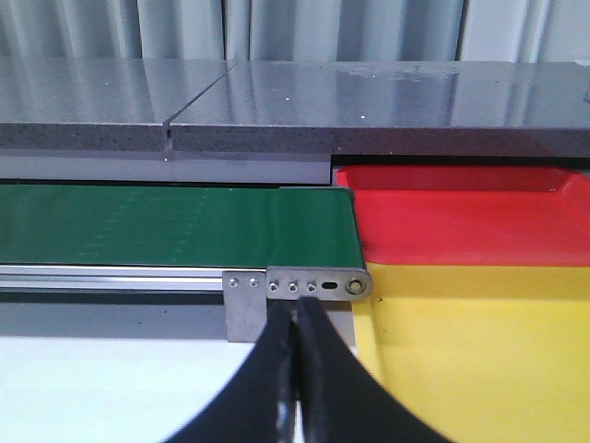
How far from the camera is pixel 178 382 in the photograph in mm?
335

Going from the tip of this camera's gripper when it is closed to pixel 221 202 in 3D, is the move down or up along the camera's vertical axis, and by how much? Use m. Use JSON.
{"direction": "up", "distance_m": 0.040}

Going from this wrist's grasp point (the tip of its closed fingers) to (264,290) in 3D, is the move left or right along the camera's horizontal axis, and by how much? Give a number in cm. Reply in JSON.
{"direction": "left", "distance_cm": 2.4}

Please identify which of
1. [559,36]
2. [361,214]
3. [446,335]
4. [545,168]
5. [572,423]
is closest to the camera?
[572,423]

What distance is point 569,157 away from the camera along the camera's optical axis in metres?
0.61

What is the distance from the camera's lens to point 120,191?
0.47 m

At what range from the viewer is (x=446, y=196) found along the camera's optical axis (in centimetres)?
61.5

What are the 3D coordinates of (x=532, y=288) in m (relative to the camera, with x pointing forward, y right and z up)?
(0.408, 0.214, -0.069)

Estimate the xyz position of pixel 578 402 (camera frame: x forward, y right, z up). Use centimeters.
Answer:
(31.2, 19.6, -13.1)

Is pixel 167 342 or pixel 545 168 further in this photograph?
pixel 545 168

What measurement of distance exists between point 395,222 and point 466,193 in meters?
0.14

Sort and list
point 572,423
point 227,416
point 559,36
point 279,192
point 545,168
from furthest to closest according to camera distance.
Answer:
point 559,36, point 545,168, point 279,192, point 572,423, point 227,416

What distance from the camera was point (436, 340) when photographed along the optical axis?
0.37 meters

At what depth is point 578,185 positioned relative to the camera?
591 millimetres

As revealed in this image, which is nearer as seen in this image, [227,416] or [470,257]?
[227,416]

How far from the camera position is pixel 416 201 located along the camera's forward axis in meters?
0.60

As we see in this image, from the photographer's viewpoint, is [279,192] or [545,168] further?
[545,168]

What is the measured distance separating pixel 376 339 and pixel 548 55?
1.10m

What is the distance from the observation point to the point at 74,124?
24.11 inches

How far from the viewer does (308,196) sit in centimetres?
46.3

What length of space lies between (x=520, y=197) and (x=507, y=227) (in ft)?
0.32

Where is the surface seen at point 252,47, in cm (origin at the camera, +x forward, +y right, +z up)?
(115.4, -10.1, 41.3)

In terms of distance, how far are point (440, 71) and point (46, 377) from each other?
3.038 ft

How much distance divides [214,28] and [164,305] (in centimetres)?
90.0

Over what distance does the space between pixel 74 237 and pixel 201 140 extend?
0.865 feet

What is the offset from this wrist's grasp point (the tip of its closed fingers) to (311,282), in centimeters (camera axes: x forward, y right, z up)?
(22.5, 1.1, -2.2)

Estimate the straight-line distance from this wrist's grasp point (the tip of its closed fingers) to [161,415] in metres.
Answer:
0.24
